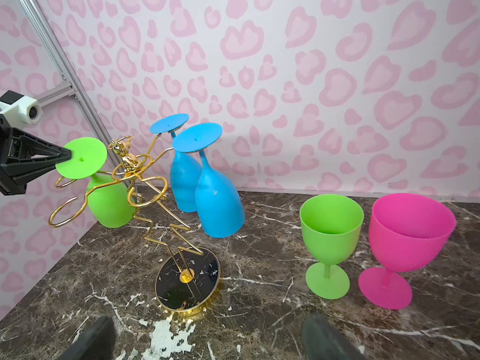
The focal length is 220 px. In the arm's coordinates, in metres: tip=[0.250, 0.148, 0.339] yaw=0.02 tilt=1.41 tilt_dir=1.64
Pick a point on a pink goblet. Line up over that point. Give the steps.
Pink goblet: at (412, 225)
Where the gripper would land: below the picture
Offset right in the picture ≈ 0.259 m
Offset up in the picture ≈ 0.198 m
Picture right, in the arm's axes = (cos(yaw), sin(yaw)) = (cos(0.02), sin(0.02)) = (1.000, 0.020)
Picture up, in the arm's axes = (-sin(yaw), cos(yaw)) = (-0.020, 1.000)
Move = offset right × picture right + offset up × picture up = 0.259 × (1.000, 0.020) + 0.198 × (-0.020, 1.000) = (0.255, 0.203) m
Target = tip + move = (0.250, 0.148) + (0.255, 0.203) = (0.505, 0.351) m
Distance to move = √(0.255² + 0.203²) = 0.326 m
Lined up before the move (within 0.02 m)? 0.326 ≥ 0.02, so no
